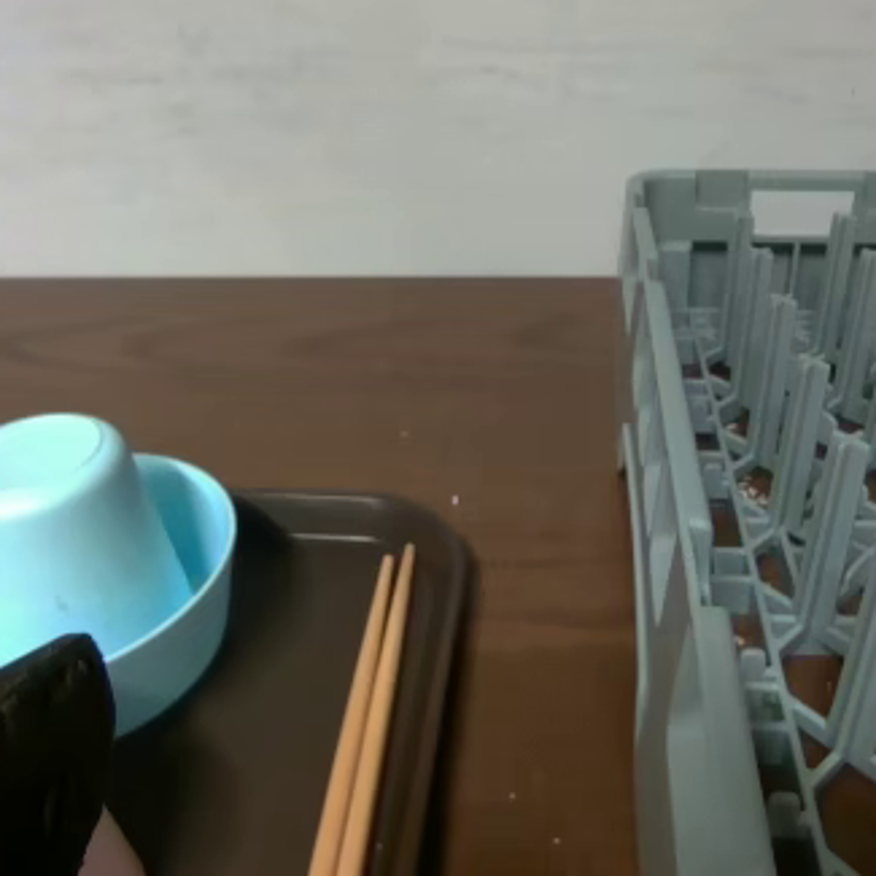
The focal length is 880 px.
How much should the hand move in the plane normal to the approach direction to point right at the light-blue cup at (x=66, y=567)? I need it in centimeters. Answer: Left by 13.8 cm, down by 9.0 cm
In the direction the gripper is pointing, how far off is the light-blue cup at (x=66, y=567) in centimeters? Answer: ~14.6 cm
